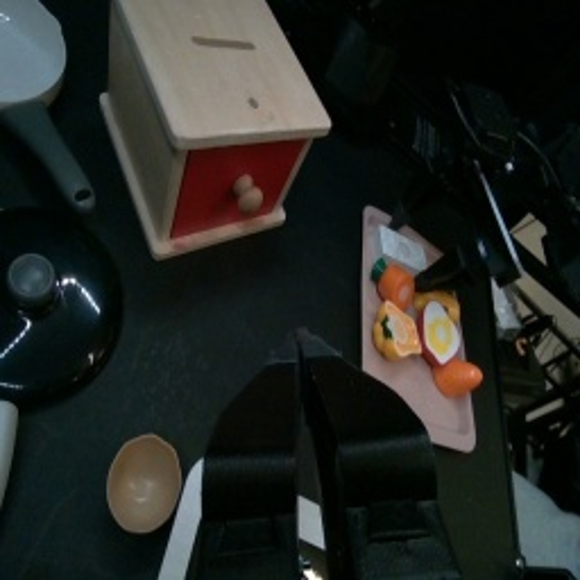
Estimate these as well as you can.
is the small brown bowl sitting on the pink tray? No, the brown bowl is not on the pink tray.
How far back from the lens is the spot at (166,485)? 21.9 cm
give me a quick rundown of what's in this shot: A dark gripper is over a black table with a wooden box with a red drawer, a pink tray of toy food, a small brown bowl, a black lid and part of a light-coloured pan with a dark handle.
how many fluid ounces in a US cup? 8 fluid ounces
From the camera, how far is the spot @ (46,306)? 22.6 cm
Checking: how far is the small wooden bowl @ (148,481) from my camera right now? 21.9 cm
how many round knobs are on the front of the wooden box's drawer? There is one knob on the drawer front.
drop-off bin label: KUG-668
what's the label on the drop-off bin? The drop-off bin label is KUG-668.
